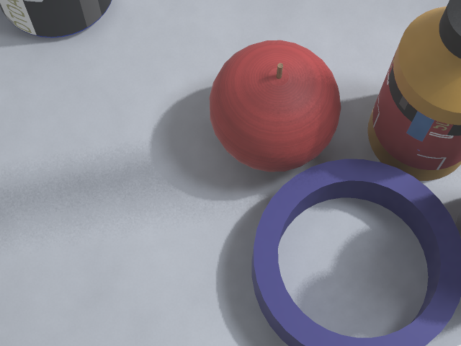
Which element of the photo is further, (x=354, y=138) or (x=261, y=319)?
(x=354, y=138)

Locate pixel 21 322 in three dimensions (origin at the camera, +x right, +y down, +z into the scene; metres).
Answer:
(-0.100, 0.072, 0.378)

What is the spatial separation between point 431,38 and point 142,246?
0.560ft

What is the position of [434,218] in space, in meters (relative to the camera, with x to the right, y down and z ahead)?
(0.097, 0.021, 0.376)

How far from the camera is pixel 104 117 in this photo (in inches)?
16.55

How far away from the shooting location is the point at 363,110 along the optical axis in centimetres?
42.4

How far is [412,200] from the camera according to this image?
0.379 meters

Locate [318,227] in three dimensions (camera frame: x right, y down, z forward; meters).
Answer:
(0.045, 0.027, 0.399)

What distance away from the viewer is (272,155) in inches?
14.56

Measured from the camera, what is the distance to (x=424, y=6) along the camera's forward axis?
45.0 centimetres

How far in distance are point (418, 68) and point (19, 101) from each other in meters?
0.212

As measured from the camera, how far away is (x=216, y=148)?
41.4 cm

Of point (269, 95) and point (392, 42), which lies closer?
point (269, 95)

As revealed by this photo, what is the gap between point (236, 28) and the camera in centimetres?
44.2

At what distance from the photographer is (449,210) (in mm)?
403

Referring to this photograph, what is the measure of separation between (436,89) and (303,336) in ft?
0.404

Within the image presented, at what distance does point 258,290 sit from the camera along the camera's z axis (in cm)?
36.8

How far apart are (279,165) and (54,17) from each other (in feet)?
0.477

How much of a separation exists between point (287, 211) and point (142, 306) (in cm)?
8.4

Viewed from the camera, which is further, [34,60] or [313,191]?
[34,60]
